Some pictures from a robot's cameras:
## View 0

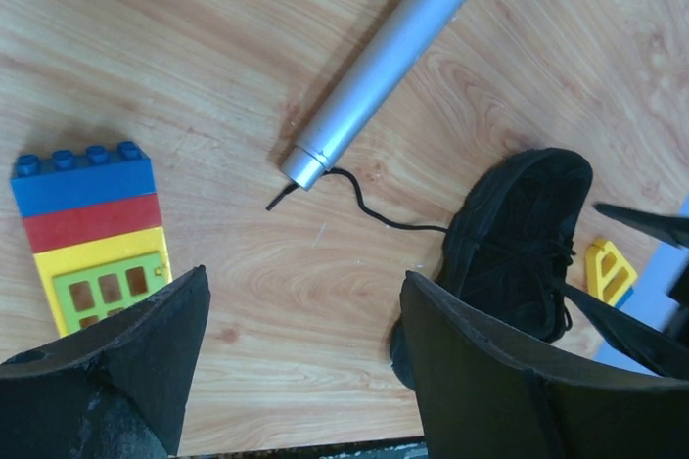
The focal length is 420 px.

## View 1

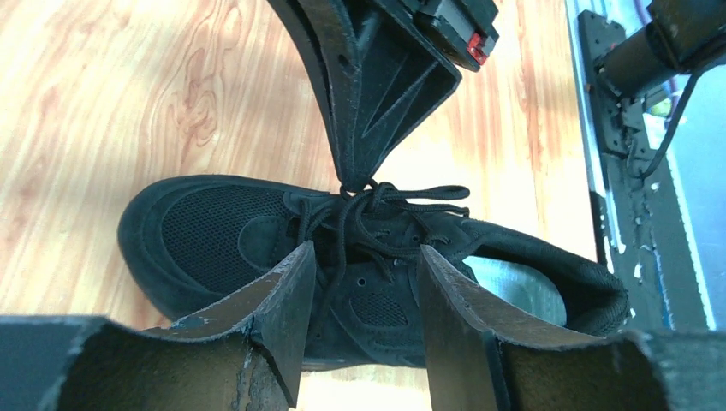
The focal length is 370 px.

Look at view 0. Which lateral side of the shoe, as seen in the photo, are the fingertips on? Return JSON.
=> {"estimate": "left"}
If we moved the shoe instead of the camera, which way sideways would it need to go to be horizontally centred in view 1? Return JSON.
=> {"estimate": "right"}
